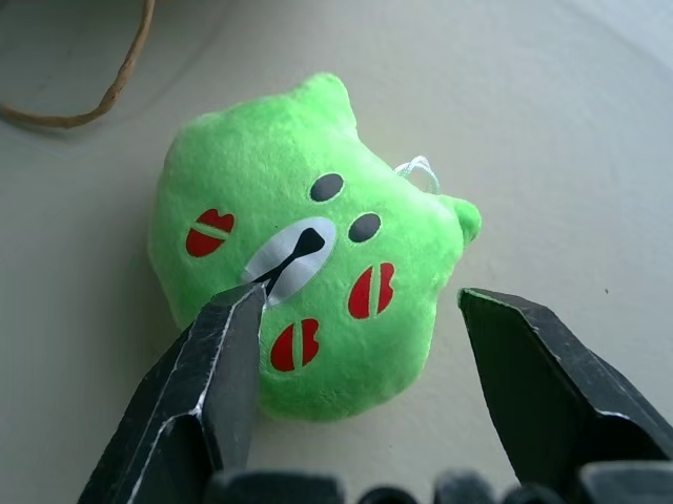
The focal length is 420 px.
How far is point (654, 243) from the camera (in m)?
0.175
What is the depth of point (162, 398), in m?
0.062
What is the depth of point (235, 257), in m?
0.120
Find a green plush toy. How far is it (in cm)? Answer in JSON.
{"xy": [274, 196], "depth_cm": 12.1}
